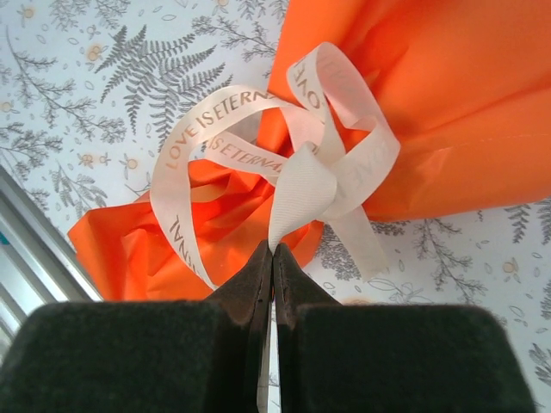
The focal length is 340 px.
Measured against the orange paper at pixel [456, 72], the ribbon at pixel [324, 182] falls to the left in the image.
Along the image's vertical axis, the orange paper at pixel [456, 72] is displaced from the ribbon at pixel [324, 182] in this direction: up.
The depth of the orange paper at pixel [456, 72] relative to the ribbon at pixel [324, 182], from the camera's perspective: farther.
